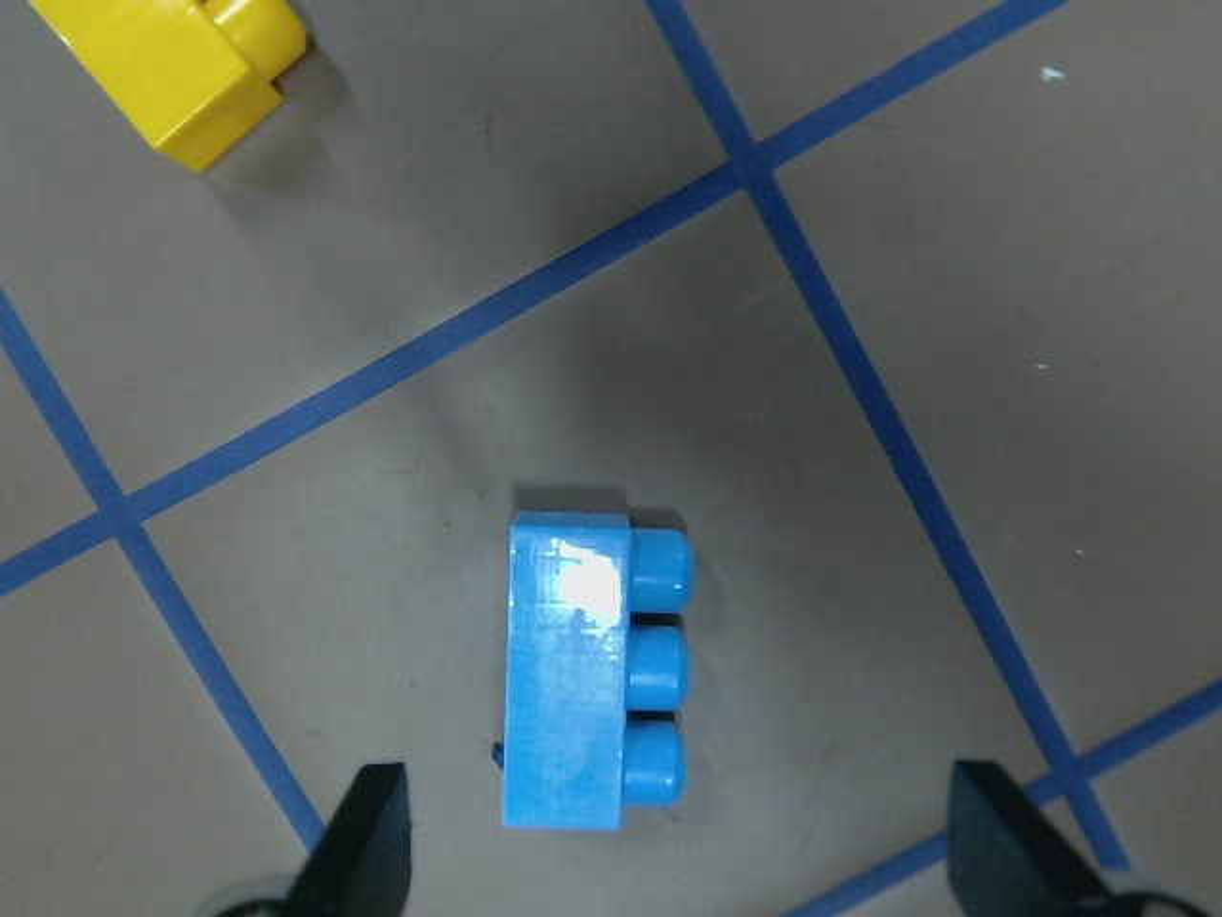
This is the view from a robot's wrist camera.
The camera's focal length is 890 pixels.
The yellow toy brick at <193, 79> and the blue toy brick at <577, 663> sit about 20.5 centimetres from each other.
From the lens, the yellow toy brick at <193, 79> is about 25.4 centimetres away.
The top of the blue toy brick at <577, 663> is 3.2 centimetres above the floor.
